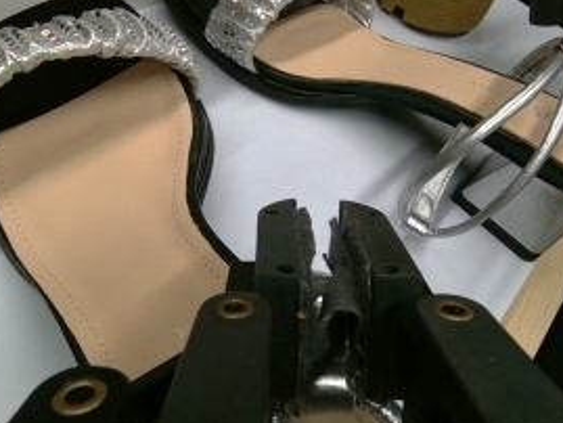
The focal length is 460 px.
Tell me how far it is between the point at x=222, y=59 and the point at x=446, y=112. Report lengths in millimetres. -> 112
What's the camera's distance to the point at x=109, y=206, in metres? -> 0.147
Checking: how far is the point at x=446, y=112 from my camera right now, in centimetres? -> 20.4
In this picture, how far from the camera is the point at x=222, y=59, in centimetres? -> 23.0
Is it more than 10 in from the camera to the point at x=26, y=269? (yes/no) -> no
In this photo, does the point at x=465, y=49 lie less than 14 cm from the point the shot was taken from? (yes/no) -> no
